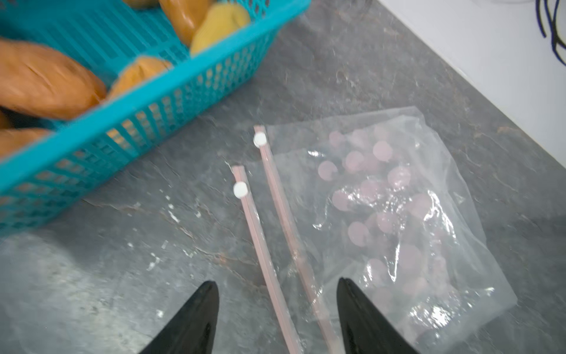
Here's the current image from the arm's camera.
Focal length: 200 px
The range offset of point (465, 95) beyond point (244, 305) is 19.1cm.
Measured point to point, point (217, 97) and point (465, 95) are 46.2cm apart.
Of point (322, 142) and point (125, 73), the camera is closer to point (125, 73).
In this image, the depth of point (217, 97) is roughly 22.7cm.
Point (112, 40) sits 23.4cm from the camera.
